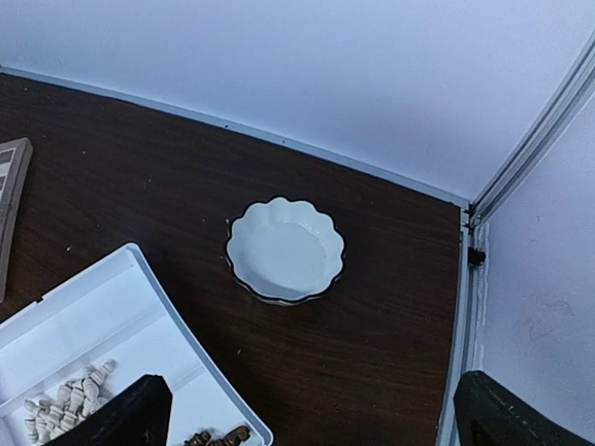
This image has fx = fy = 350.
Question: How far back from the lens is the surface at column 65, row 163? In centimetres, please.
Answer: Approx. 47.5cm.

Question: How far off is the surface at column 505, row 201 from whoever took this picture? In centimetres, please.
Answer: Approx. 49.2cm.

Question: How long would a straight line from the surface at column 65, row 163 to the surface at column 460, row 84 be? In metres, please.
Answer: Approx. 0.600m.

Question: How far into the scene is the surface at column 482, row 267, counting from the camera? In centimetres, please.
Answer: Approx. 48.4cm.

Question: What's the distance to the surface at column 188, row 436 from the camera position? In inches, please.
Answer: Approx. 12.0in.

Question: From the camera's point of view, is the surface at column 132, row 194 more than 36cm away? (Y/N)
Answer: Y.

